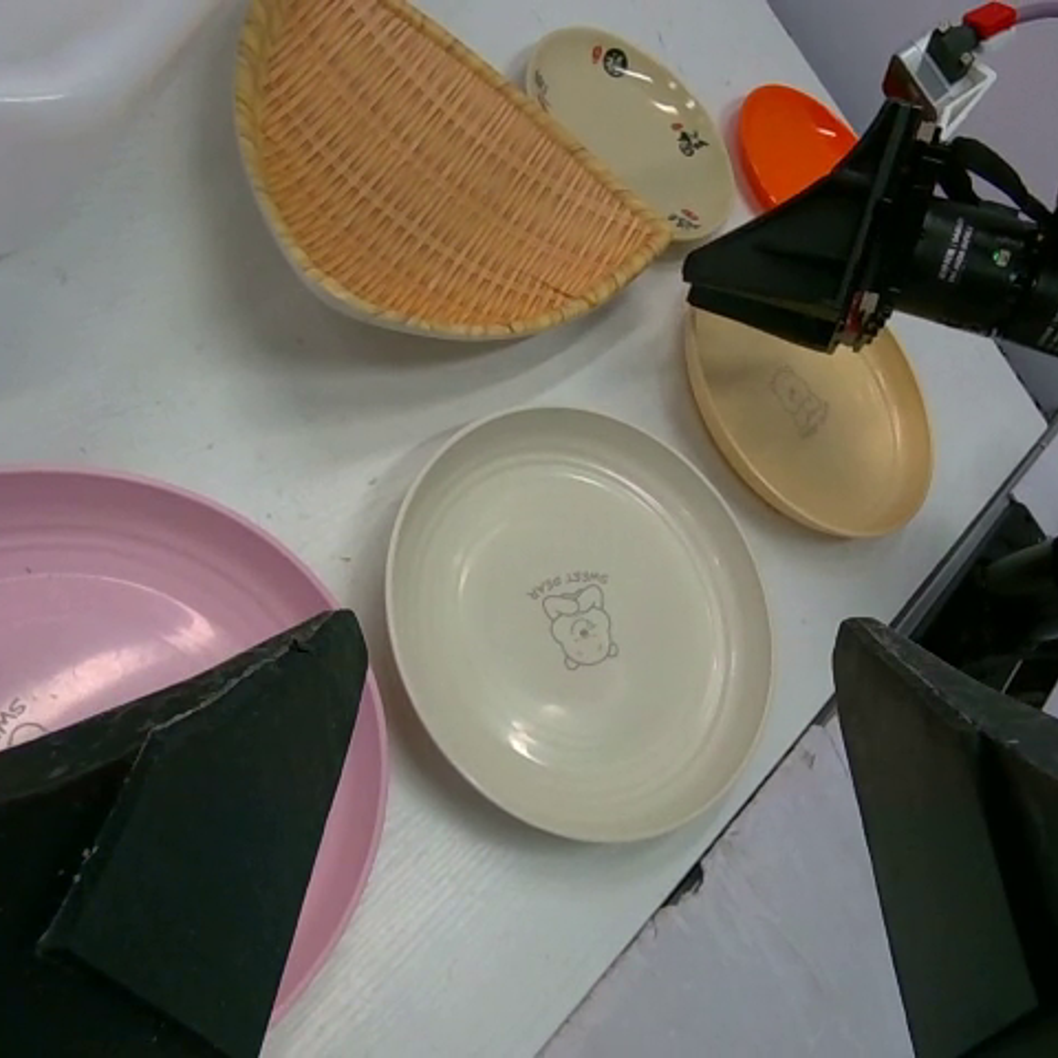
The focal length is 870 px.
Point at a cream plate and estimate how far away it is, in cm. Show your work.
Pixel: (580, 618)
Edges: (497, 418), (663, 831)
Size in the image = √((663 − 497)² + (831 − 418)²) = 445 px
True size ≈ 19.4 cm
Distance from the camera = focal length × true size ÷ size in the image = 870 × 19.4 ÷ 445 = 37.9 cm
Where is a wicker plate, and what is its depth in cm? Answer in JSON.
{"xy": [424, 197], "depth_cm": 43.2}
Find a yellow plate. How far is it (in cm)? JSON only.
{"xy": [825, 435], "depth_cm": 54.6}
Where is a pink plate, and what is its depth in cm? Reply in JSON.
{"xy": [95, 589], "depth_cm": 29.8}
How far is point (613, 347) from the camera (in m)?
0.48
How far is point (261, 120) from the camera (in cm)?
36.8
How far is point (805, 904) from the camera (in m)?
0.42
